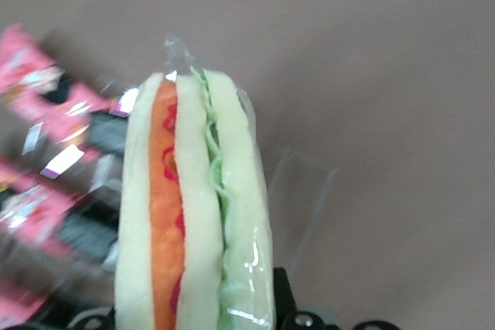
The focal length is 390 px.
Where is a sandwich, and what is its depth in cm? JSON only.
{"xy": [195, 293], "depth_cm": 11.8}
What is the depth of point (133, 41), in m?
0.383
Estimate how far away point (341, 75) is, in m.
0.399
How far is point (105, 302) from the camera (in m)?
0.393
